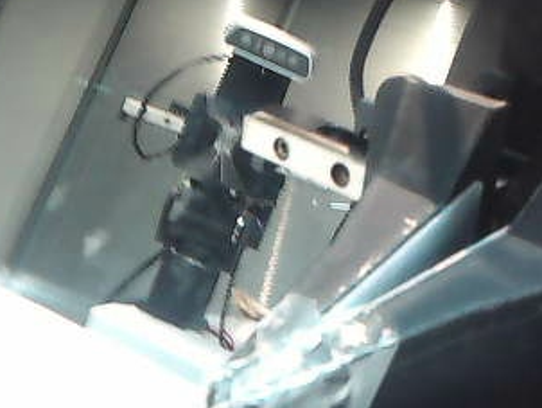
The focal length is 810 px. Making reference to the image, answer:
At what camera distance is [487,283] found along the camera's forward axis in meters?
0.123

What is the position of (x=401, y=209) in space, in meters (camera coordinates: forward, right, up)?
(0.134, 0.021, -0.001)

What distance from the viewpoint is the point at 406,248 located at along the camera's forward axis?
12.9 cm

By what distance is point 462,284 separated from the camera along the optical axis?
0.402 ft

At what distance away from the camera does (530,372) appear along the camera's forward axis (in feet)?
0.466

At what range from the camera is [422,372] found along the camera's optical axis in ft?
0.401

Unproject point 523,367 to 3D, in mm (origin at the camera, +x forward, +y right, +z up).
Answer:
(140, 42, -27)

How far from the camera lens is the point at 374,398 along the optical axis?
0.120 metres

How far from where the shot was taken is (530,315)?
12.4cm

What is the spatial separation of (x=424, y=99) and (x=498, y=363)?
1.83 inches

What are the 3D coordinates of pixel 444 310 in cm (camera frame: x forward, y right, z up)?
(11.9, 2.5, -1.5)

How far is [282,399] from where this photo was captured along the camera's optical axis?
10.2 cm

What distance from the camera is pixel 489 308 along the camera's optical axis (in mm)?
122
